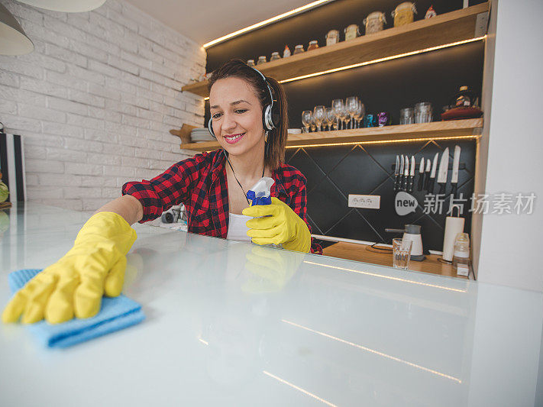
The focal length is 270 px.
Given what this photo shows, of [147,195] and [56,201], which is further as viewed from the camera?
[56,201]

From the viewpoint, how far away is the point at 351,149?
80.5 inches

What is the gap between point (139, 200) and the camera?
89 cm

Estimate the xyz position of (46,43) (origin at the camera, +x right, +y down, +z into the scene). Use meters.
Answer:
(-1.46, -1.04, 1.69)

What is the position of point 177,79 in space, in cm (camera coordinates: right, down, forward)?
(-90, -117, 253)

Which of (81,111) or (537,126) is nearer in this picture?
(537,126)

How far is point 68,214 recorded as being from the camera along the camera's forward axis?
107 cm

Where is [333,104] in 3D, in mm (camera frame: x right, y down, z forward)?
(408, -662, 1830)

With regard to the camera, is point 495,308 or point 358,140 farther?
point 358,140

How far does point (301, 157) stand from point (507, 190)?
1386mm

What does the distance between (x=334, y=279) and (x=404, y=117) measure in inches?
62.1

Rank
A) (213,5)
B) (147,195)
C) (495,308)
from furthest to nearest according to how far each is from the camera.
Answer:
(213,5), (147,195), (495,308)

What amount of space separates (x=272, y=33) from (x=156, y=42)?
1.01m

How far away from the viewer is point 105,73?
2.01m

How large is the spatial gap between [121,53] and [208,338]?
254 cm

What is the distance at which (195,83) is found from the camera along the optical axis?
2.44 metres

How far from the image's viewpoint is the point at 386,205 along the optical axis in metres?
1.92

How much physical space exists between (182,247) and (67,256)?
233 mm

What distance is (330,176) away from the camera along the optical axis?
2132 millimetres

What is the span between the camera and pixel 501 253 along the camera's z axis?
1113mm

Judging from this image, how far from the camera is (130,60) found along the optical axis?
2151mm

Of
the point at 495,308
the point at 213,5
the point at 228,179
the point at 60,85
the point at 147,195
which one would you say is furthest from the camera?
the point at 213,5

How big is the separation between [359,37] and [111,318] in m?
2.02
